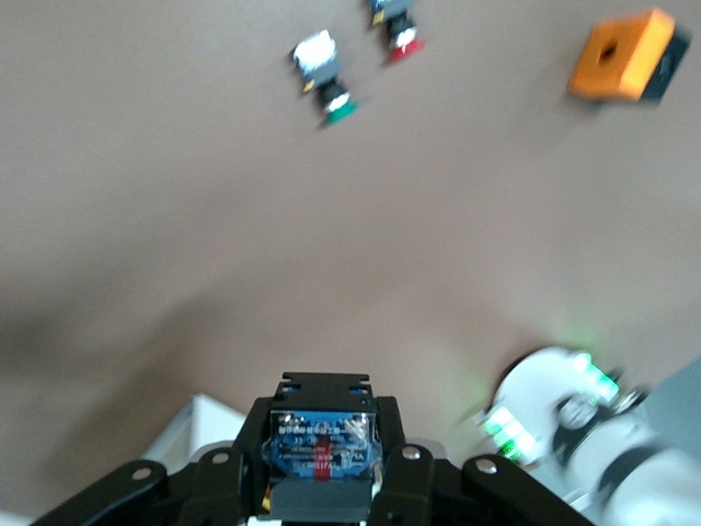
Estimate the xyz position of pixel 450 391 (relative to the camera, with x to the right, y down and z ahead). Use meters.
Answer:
(0.149, 0.194, 0.646)

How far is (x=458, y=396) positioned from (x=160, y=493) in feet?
1.98

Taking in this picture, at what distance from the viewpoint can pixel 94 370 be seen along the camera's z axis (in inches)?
18.75

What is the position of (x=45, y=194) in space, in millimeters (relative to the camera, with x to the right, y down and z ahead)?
(-293, -67, 400)

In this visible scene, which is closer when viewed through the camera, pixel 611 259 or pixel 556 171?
pixel 556 171

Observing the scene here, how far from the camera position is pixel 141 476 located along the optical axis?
0.11 metres

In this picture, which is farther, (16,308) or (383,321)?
(383,321)

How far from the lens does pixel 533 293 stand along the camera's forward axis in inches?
24.44

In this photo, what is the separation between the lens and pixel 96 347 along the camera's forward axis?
0.47 metres

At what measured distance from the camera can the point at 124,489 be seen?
10.1 cm

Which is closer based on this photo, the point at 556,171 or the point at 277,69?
the point at 277,69

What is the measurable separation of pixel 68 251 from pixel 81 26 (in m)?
0.21

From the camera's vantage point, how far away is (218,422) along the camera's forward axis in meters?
0.49

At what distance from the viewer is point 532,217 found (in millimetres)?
570

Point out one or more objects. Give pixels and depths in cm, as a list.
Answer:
- yellow button (622,57): 44.9 cm

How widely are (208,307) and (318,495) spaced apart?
388 mm

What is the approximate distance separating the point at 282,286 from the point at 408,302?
17.0 centimetres

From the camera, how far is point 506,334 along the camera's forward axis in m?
0.64
